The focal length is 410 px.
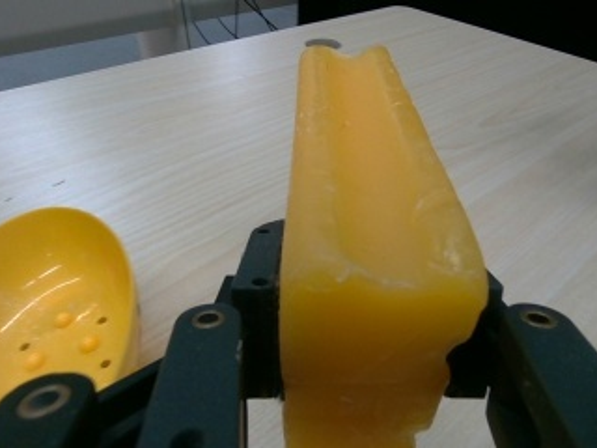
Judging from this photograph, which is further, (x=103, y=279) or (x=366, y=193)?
(x=103, y=279)

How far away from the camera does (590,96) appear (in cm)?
43.8

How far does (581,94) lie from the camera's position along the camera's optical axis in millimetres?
440

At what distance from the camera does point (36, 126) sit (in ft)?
1.21

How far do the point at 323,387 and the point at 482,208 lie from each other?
10.09 inches

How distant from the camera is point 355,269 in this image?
60mm

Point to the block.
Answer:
[368, 215]

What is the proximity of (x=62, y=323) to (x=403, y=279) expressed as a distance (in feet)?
0.59

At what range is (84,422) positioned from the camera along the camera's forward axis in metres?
0.05

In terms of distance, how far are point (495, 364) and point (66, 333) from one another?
0.18 m

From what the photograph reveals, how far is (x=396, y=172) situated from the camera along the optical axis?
8.0 centimetres

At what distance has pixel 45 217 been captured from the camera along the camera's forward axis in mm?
194

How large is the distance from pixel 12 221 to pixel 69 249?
27 millimetres

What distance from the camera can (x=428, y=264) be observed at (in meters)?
0.06

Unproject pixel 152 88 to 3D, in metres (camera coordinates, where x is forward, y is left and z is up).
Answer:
(0.428, 0.152, 0.141)

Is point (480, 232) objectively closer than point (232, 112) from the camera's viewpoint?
Yes

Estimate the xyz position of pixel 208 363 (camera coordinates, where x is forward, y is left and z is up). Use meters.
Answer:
(0.061, 0.013, -0.021)

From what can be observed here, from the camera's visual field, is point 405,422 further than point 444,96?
No
